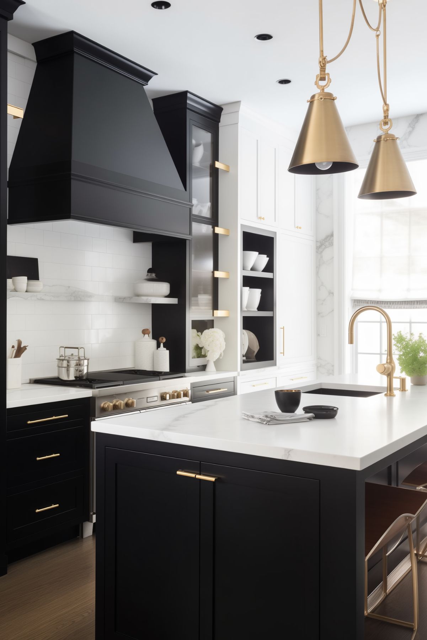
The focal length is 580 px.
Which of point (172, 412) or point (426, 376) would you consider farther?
point (426, 376)

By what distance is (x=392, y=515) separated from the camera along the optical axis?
2.19m

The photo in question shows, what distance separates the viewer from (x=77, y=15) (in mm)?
3426

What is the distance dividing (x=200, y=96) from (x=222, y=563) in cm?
388

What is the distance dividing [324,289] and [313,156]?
4.19 metres

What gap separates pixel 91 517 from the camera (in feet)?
11.8

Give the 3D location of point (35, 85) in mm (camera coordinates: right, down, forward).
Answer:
(-1161, -1527, 3799)

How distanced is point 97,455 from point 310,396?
1.15 metres

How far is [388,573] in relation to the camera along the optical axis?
2805mm

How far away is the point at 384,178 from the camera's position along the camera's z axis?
250 cm

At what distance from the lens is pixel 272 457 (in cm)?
172

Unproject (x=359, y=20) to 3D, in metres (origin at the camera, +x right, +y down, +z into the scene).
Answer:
(0.90, -1.84, 3.59)

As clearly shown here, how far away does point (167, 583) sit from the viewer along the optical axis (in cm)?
194

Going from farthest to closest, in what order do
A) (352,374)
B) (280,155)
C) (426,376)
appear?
(280,155)
(352,374)
(426,376)

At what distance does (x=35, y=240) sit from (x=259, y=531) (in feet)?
9.06

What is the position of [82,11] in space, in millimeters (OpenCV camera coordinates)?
(-759, -1793, 3383)

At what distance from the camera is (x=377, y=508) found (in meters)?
2.26

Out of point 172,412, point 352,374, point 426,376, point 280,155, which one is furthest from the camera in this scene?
point 280,155

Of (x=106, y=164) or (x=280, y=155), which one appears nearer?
(x=106, y=164)

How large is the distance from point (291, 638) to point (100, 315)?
309cm

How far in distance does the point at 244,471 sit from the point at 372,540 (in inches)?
23.0

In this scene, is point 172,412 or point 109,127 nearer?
point 172,412

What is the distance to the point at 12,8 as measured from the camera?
321 cm
